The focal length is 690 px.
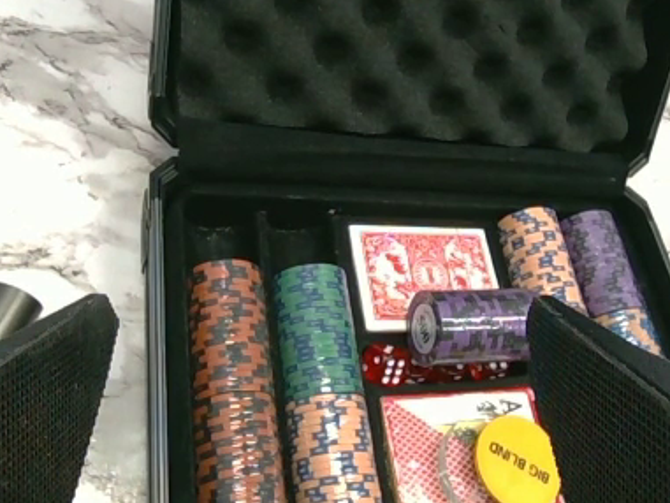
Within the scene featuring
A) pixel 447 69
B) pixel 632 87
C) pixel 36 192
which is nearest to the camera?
pixel 36 192

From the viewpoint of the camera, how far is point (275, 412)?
324 mm

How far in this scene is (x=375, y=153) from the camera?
38.1cm

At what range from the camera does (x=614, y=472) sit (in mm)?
102

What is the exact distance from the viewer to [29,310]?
32.5 cm

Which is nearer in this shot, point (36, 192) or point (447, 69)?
point (36, 192)

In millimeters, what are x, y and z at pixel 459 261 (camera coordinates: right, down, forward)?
(75, 6, 412)

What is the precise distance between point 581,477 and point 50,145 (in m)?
0.356

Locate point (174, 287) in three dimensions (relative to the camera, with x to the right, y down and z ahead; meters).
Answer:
(-0.076, 0.017, 0.329)

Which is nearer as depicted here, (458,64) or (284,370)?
(284,370)

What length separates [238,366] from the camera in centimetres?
31.9

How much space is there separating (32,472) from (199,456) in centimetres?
19.8

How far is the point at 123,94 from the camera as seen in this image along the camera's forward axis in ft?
1.384

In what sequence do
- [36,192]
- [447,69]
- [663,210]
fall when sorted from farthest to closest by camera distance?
[663,210]
[447,69]
[36,192]

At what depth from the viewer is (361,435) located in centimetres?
32.4

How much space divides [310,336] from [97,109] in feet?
0.640

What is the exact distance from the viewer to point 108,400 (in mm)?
339

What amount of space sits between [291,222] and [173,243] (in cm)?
7.6

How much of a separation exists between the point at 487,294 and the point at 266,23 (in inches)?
7.27

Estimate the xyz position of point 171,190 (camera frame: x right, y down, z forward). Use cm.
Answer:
(-8.3, -3.1, 35.1)

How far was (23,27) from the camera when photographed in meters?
0.422

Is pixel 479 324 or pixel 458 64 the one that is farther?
pixel 458 64

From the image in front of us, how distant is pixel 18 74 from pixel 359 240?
0.224 metres
